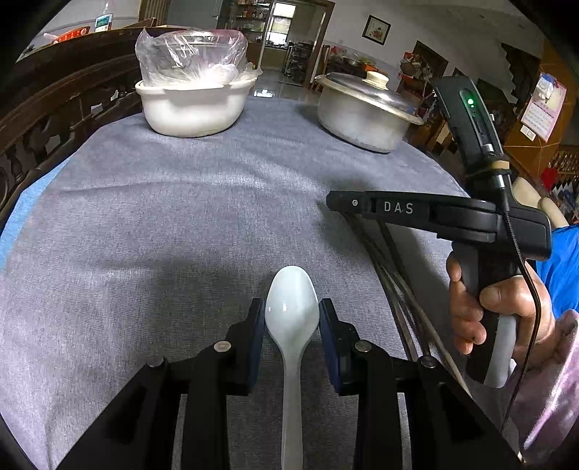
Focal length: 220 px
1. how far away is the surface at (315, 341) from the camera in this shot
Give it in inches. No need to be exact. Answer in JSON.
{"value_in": 5}
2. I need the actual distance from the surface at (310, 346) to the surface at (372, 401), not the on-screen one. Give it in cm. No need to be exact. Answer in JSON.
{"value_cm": 9}
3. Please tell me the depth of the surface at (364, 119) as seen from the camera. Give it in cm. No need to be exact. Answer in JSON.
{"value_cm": 31}
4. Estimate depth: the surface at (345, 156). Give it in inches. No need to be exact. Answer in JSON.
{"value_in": 12}
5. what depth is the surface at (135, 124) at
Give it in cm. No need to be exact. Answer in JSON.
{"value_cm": 27}
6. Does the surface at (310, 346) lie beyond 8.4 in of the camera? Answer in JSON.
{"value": false}
